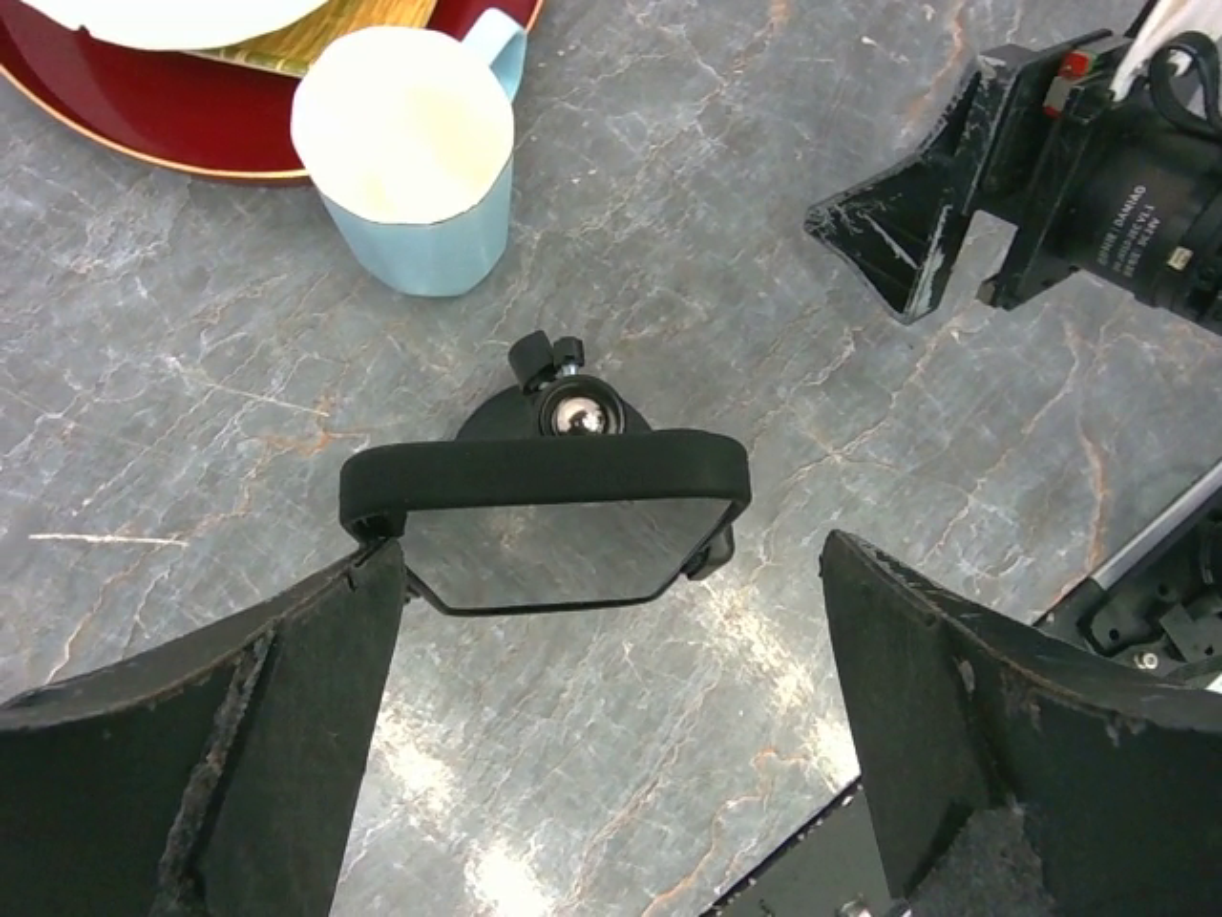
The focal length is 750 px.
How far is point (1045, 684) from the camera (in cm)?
7.6
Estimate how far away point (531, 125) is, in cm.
40.9
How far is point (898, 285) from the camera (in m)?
0.309
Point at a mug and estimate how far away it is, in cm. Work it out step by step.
Pixel: (401, 128)
Edge pixels: (293, 137), (511, 157)
Size in the image = √((511 − 293)² + (157 − 137)²) = 219 px
True size ≈ 8.0 cm
Distance = focal length × true size / size in the image = 750 × 8.0 / 219 = 27.4 cm
